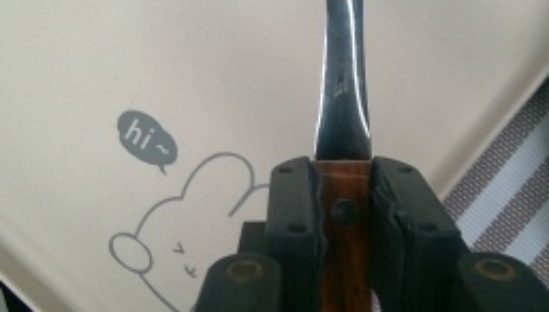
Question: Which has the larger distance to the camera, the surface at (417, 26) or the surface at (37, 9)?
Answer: The surface at (37, 9).

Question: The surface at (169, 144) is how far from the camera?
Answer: 21.0 cm.

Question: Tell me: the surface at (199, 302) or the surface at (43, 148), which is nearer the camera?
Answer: The surface at (199, 302).

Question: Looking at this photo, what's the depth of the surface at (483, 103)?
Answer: 18.9 cm.

